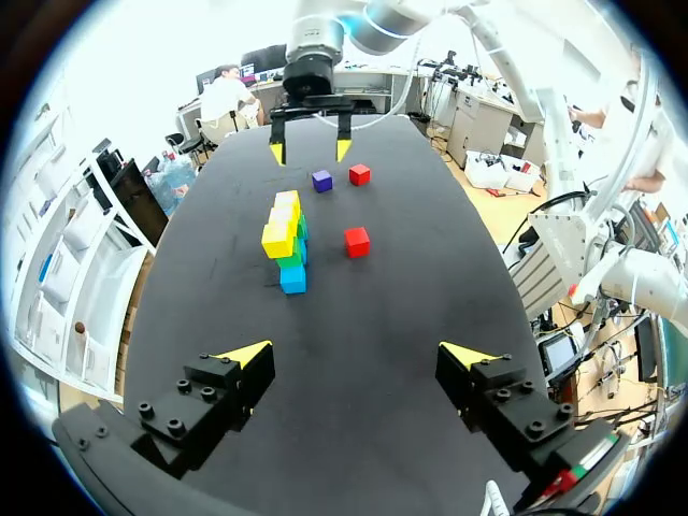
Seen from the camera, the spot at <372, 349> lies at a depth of 0.266 meters.
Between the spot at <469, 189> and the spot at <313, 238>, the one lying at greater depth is the spot at <469, 189>.
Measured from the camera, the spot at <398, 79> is 2.018 meters away.
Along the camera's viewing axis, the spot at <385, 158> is 0.512 meters out.
